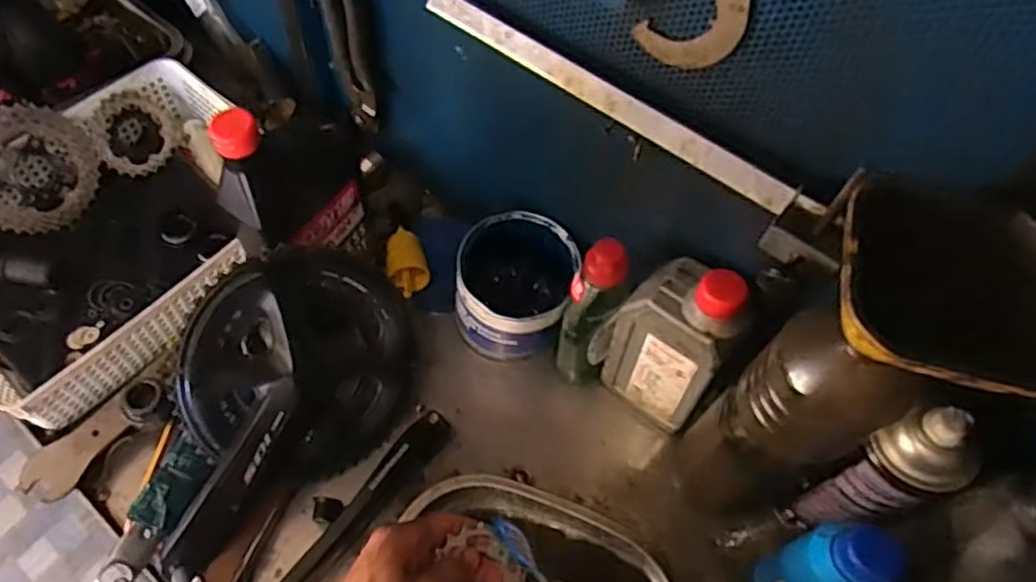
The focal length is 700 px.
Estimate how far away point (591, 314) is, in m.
0.547
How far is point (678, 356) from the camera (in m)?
0.510
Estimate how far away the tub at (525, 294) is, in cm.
63.0
